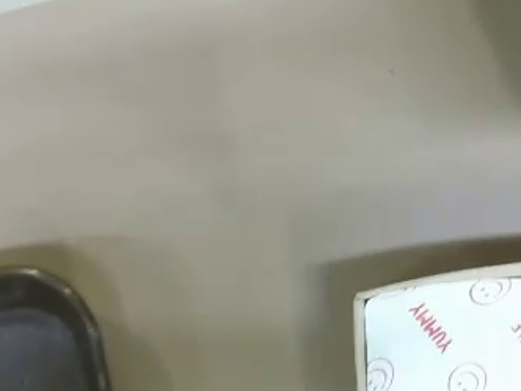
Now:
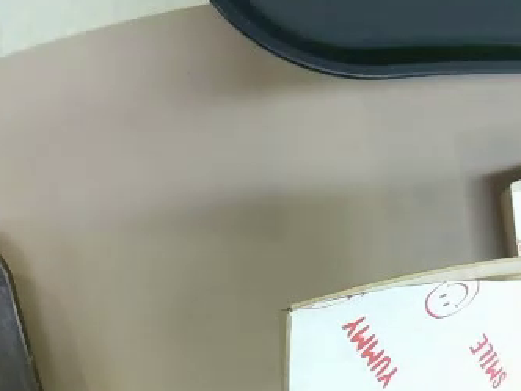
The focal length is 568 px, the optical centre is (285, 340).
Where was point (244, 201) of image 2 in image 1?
[438, 247]
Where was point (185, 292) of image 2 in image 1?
[343, 364]
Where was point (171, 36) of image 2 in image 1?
out of view
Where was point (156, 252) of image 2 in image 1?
[309, 304]
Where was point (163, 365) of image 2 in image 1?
out of view
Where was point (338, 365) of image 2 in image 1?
moved
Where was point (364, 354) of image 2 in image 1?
moved
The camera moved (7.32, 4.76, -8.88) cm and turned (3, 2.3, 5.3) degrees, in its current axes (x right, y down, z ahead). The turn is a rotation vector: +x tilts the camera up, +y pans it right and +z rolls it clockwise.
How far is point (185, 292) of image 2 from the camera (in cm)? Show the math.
In image 1: (343, 364)
Lens distortion: small
Corrected for the turn = (343, 364) rotated by (-3, -2.3, -5.3) degrees = (324, 389)
Shift in x = 324 - 185 = 139 px
Pixels from centre = 324 - 285 = 39 px
Depth = (focal length * move right - pixels from centre * move ahead) / shift = (568 * 7.32 - 39 * (-8.88)) / 139 = (4157.76 - (-346.32)) / 139 = 4504.08 / 139 = 32.4 cm
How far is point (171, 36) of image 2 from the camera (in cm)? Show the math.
In image 1: out of view, so can't triangulate
Estimated depth: about 28.8 cm
